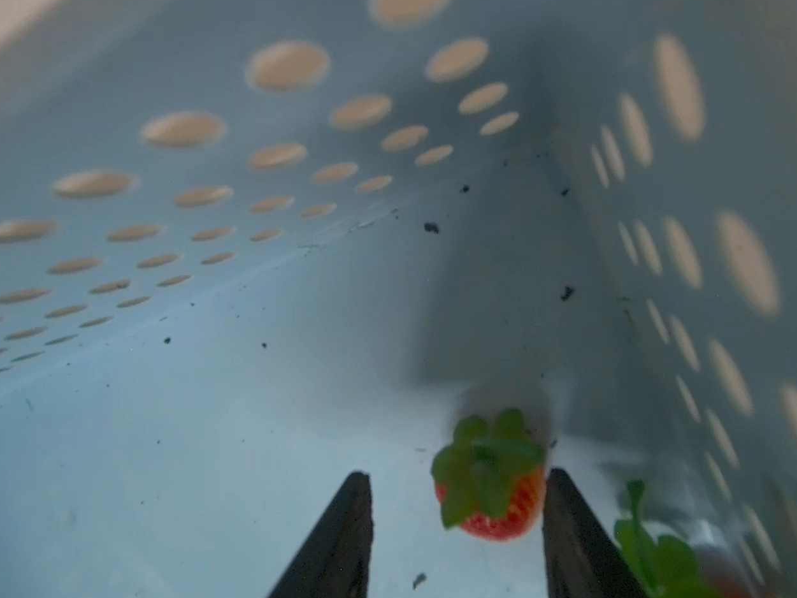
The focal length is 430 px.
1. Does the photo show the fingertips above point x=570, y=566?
yes
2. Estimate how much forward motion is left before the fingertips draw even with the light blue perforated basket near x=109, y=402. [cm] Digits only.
4.6
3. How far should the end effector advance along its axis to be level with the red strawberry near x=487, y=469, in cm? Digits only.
1.3
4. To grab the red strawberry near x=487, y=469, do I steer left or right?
right
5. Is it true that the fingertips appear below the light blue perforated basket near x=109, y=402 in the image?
yes
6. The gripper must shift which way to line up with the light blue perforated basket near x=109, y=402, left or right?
left
